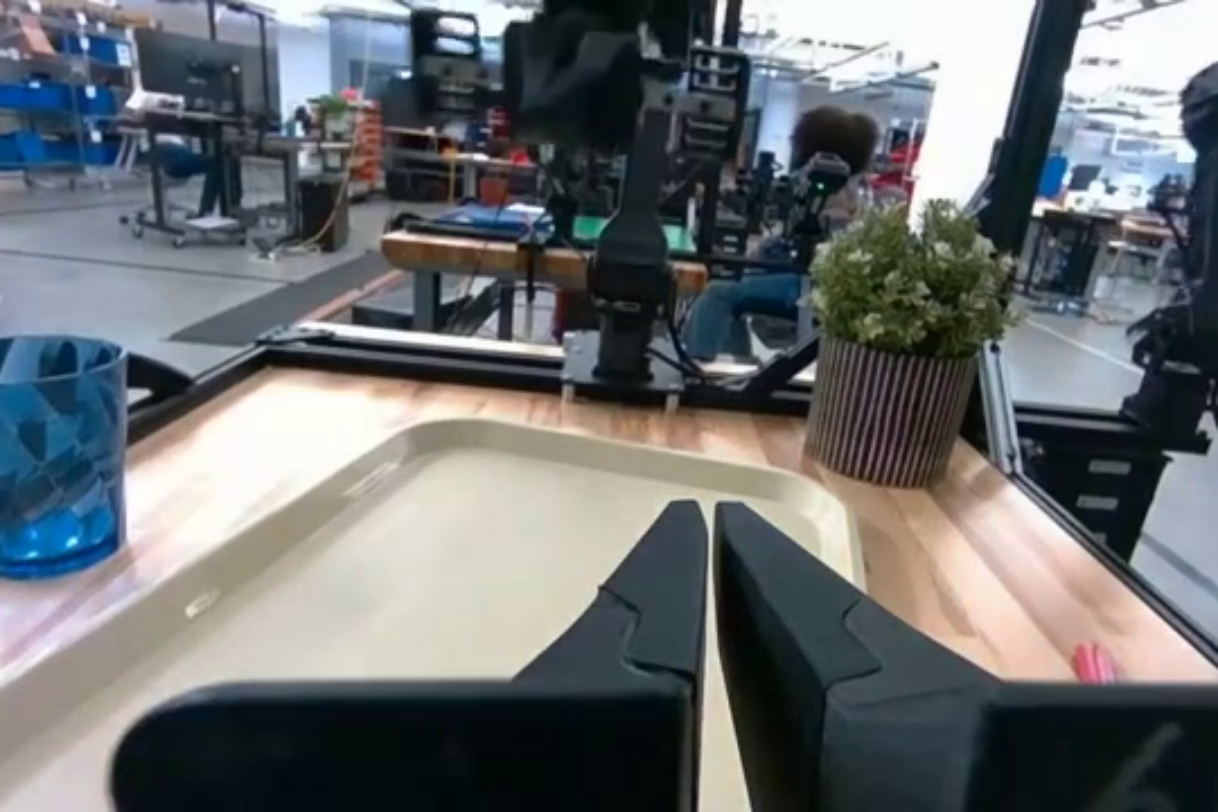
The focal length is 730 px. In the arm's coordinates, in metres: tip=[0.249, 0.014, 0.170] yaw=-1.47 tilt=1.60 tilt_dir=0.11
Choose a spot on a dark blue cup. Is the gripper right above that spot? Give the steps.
Dark blue cup: at (30, 391)
Where the gripper would land: below the image
Error right in the image ≈ -0.312 m
Error up in the image ≈ 0.237 m
Image right, in the arm's axes = (cos(yaw), sin(yaw)) = (cos(-1.47), sin(-1.47)) = (0.101, -0.995)
Image up, in the arm's axes = (-sin(yaw), cos(yaw)) = (0.995, 0.101)
Move = error right × image right + error up × image up = -0.312 × (0.101, -0.995) + 0.237 × (0.995, 0.101) = (0.204, 0.334) m
Goal = tip + move = (0.249, 0.014) + (0.204, 0.334) = (0.453, 0.348) m
Length of the move = √(0.204² + 0.334²) = 0.391 m
Lined up (within 0.02 m)? 0.391 ≥ 0.02, so no
